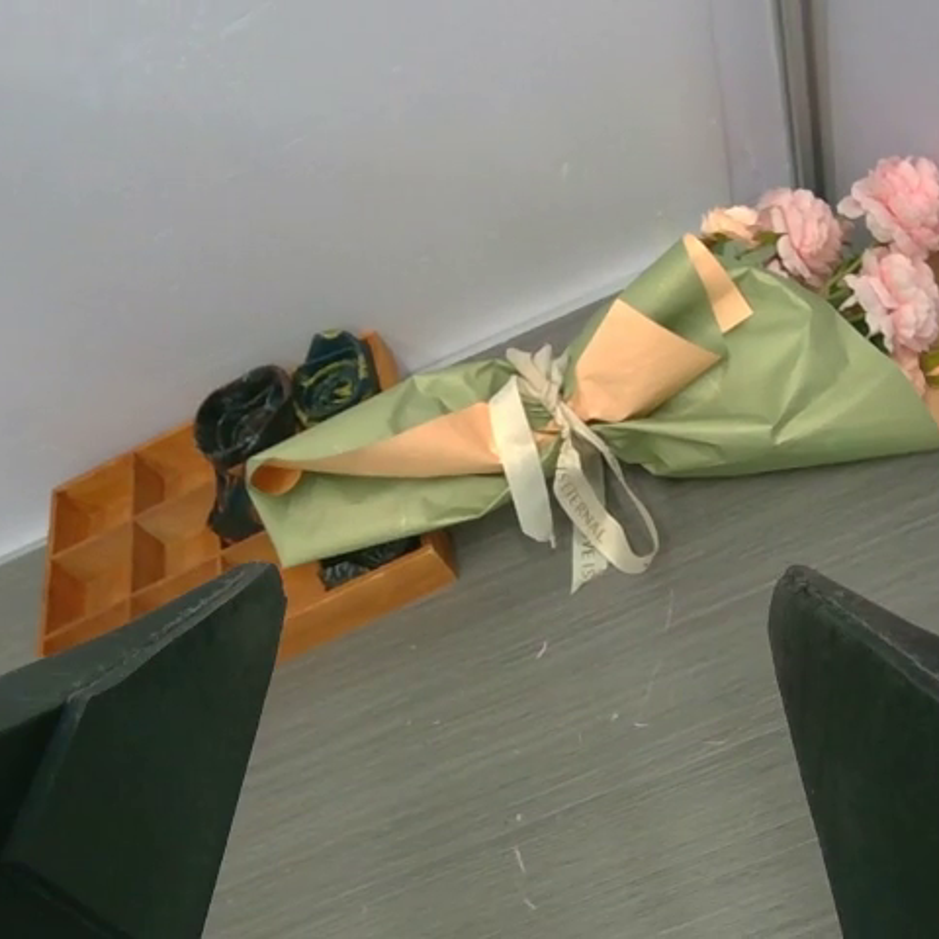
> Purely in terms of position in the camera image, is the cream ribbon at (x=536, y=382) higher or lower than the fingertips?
higher
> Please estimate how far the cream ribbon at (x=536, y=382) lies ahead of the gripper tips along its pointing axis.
34.4 centimetres
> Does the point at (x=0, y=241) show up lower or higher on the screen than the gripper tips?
higher
